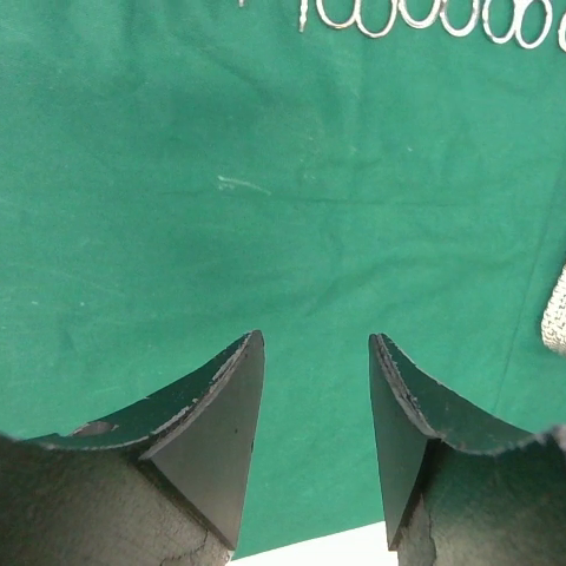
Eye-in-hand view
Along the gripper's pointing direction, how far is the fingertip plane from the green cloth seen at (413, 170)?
Approx. 17.2 cm.
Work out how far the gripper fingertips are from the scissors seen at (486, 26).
I estimate 25.0 cm.
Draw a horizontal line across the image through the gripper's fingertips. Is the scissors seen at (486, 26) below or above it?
The scissors seen at (486, 26) appears above the gripper's fingertips in the image.
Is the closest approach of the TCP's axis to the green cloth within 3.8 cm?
No
